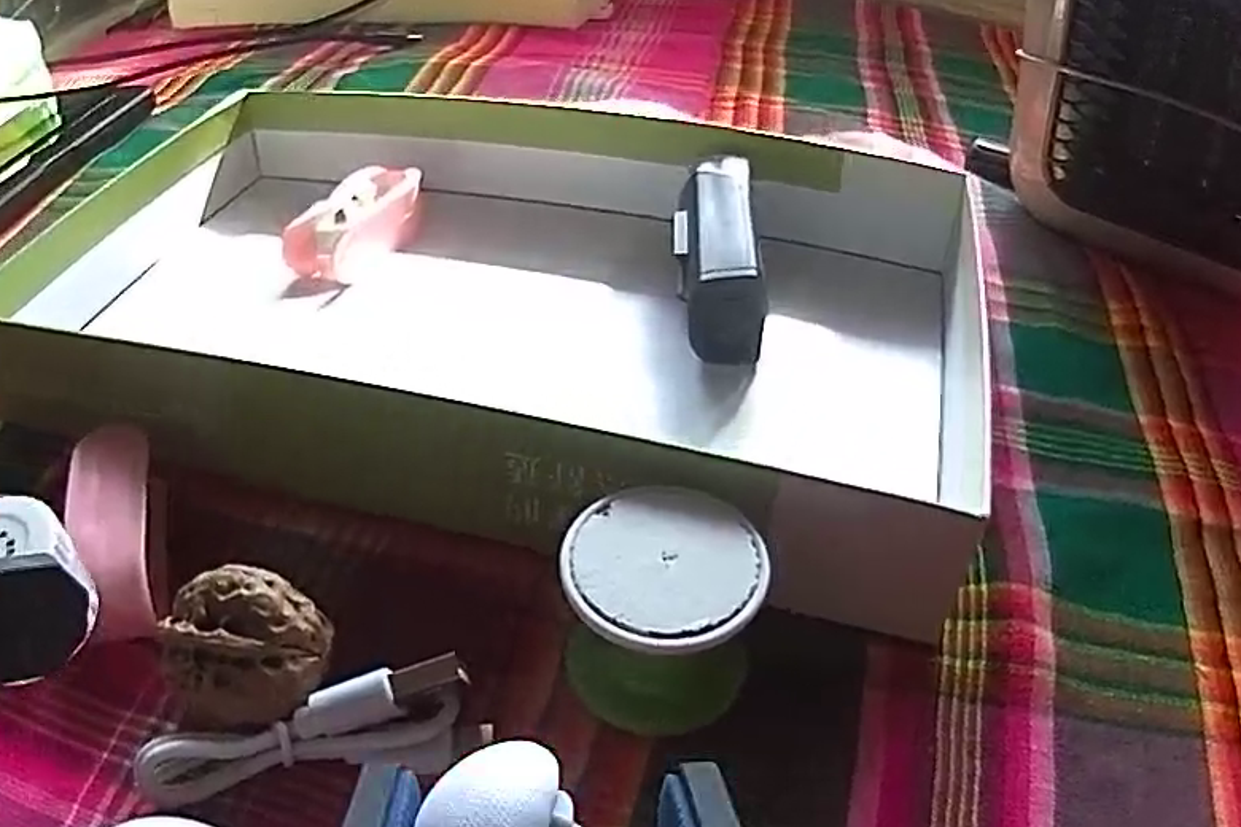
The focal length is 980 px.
Q1. How long is the green-based spool near (664, 573) (inches)? Tell me briefly.
A1. 1.7 inches or so.

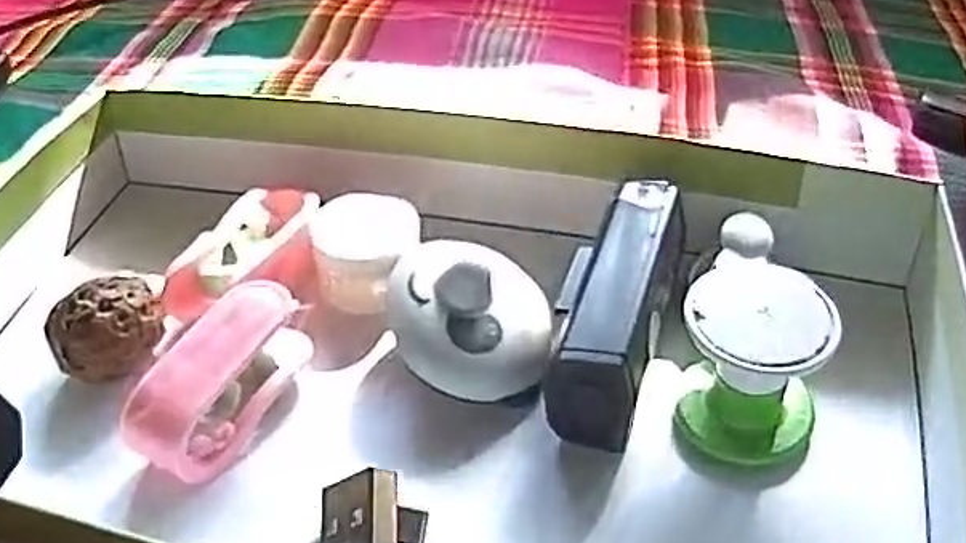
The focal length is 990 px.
Q2. How long is the pink clip near (205, 396) (inches)? Tell me briefly.
A2. 1.9 inches or so.

